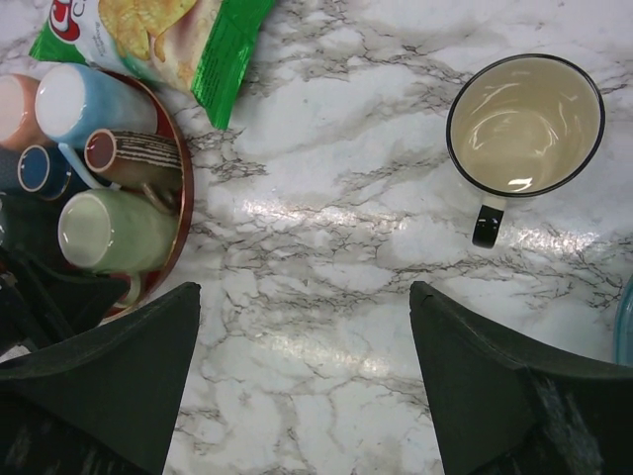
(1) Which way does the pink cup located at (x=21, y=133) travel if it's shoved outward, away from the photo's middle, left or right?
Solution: left
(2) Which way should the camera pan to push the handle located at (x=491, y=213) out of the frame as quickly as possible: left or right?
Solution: left
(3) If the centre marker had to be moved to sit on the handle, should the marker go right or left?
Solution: right
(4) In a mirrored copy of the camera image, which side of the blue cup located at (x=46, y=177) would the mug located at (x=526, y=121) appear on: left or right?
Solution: left
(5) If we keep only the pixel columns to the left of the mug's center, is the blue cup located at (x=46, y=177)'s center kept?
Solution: yes
